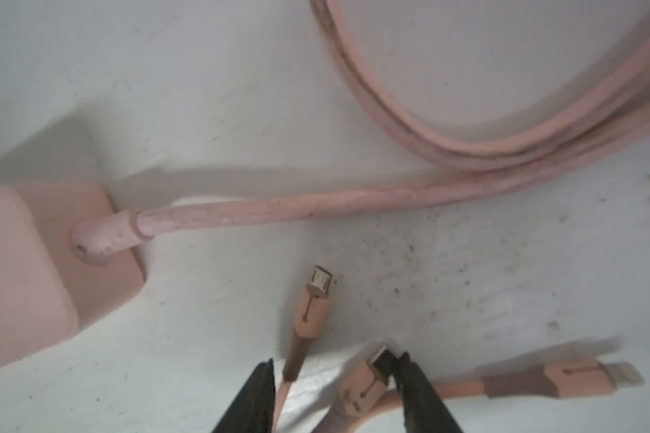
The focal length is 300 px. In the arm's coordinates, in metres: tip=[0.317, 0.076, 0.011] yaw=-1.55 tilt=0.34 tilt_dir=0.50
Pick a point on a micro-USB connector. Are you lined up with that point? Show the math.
Micro-USB connector: pixel (311, 306)
Going straight down, the gripper lands at: (338, 365)
Offset right in the image ≈ -0.009 m
Offset up in the image ≈ 0.020 m
Image right, in the arm's axes = (cos(yaw), sin(yaw)) = (cos(-1.55), sin(-1.55)) = (0.021, -1.000)
Image up, in the arm's axes = (-sin(yaw), cos(yaw)) = (1.000, 0.021)
Move = offset right × image right + offset up × image up = -0.009 × (0.021, -1.000) + 0.020 × (1.000, 0.021) = (0.020, 0.009) m
New position = tip + move = (0.317, 0.076) + (0.020, 0.009) = (0.337, 0.085) m
Length of the move = √(0.020² + 0.009²) = 0.022 m
Lined up (within 0.02 m)? 0.022 ≥ 0.02, so no
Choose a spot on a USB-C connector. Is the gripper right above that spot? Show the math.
USB-C connector: pixel (361, 388)
Going straight down, the gripper lands at: (338, 365)
Offset right in the image ≈ 0.009 m
Offset up in the image ≈ -0.003 m
Image right, in the arm's axes = (cos(yaw), sin(yaw)) = (cos(-1.55), sin(-1.55)) = (0.021, -1.000)
Image up, in the arm's axes = (-sin(yaw), cos(yaw)) = (1.000, 0.021)
Move = offset right × image right + offset up × image up = 0.009 × (0.021, -1.000) + (-0.003) × (1.000, 0.021) = (-0.003, -0.009) m
New position = tip + move = (0.317, 0.076) + (-0.003, -0.009) = (0.314, 0.067) m
Length of the move = √((-0.003)² + (-0.009)²) = 0.009 m
Lined up (within 0.02 m)? 0.009 < 0.02, so yes
